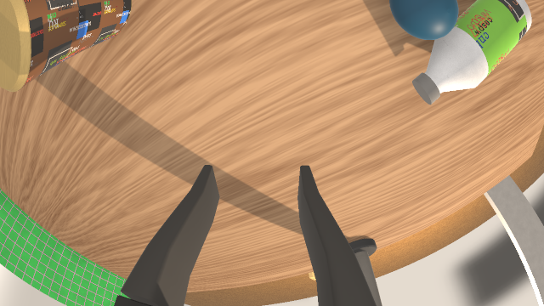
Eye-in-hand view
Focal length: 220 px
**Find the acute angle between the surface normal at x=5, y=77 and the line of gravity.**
0°

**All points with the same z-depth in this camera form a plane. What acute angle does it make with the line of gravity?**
50°

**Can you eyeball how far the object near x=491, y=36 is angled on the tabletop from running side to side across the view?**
47°

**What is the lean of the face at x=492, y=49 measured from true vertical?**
75°

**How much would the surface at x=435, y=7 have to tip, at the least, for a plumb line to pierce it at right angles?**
23°

